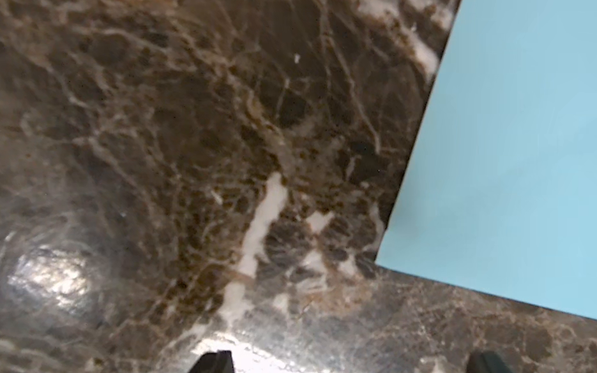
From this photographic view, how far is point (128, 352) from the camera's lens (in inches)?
4.59

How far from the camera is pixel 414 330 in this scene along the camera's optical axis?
0.428 ft

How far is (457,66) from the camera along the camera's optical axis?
111 mm

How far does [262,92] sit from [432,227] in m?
0.060

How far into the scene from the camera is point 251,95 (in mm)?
105

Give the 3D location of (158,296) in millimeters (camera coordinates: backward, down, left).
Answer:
(-114, 24, 33)

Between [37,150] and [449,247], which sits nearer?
[37,150]

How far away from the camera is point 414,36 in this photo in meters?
0.107

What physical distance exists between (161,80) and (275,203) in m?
0.039

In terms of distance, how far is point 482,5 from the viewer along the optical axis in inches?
4.25

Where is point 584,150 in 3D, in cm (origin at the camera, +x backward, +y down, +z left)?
(-12.6, -1.1, -9.1)

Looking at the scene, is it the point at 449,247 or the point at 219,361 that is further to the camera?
the point at 449,247

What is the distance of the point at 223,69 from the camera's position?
102mm

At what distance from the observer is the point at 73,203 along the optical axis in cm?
10.5

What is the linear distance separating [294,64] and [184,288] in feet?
0.193

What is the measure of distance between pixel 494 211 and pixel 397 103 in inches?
1.78

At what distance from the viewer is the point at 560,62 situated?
0.116 metres

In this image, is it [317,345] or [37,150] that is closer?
[37,150]

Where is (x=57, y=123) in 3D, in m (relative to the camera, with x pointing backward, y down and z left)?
(-0.100, -0.014, 0.052)

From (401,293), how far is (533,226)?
47mm

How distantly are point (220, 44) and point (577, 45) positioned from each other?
4.07 inches
